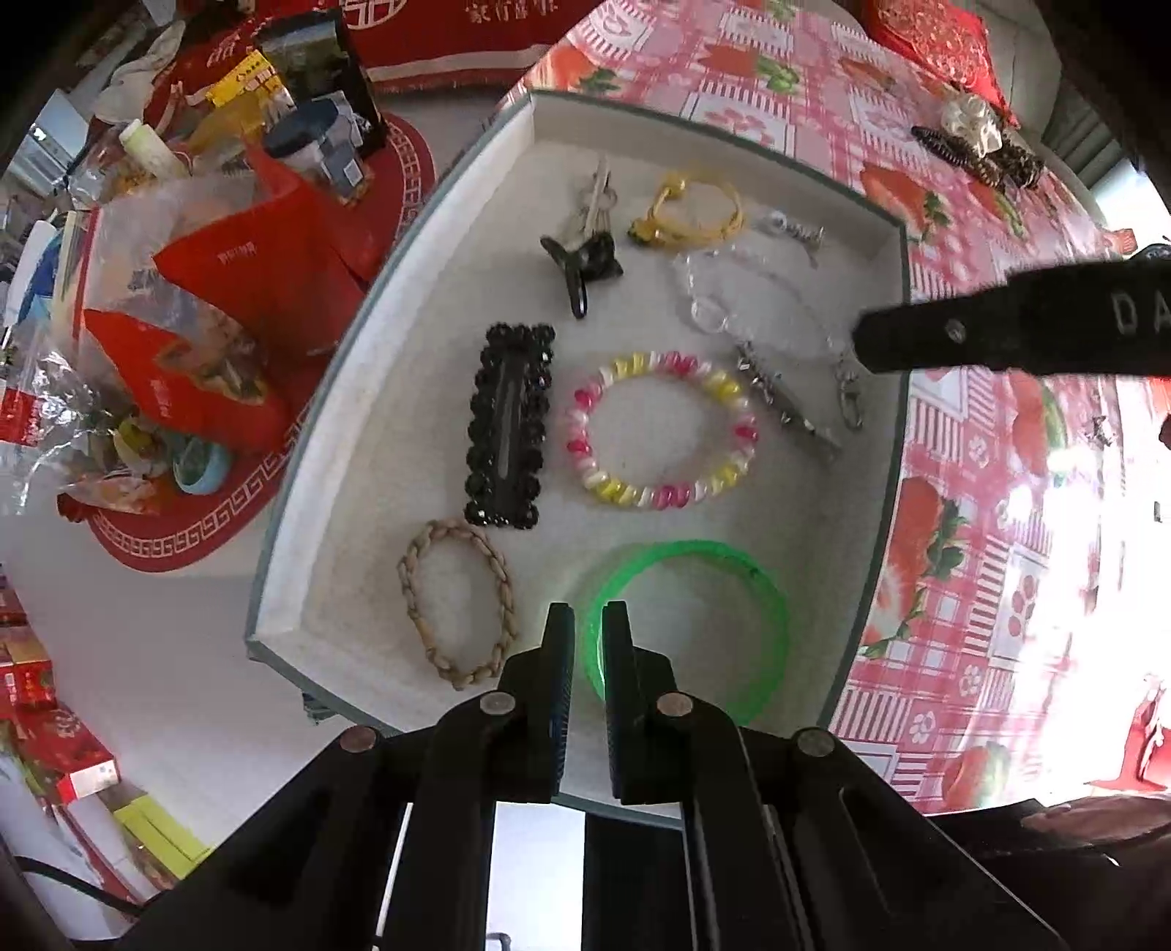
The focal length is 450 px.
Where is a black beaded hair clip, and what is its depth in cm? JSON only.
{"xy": [510, 404], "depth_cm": 15.9}
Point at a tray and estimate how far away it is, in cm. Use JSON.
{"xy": [375, 467], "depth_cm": 16.4}
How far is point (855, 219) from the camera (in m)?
0.171
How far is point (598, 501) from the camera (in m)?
0.163
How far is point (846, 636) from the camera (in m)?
0.137
